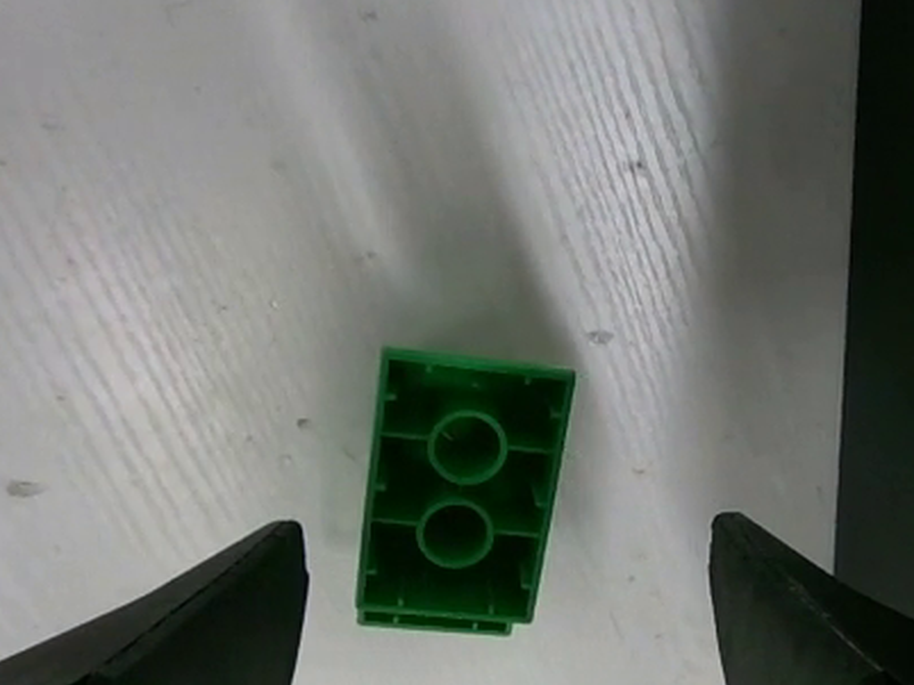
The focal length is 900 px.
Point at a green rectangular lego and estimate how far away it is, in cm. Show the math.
Location: (467, 426)
Edges: (369, 485), (550, 505)
Apparent size = √((550 - 369)² + (505 - 485)²) = 182 px
Physical size ≈ 3.1 cm
Distance = focal length × physical size / apparent size = 900 × 3.1 / 182 = 15.3 cm
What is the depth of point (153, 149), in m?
0.165
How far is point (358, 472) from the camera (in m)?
0.193
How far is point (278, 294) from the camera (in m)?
0.178
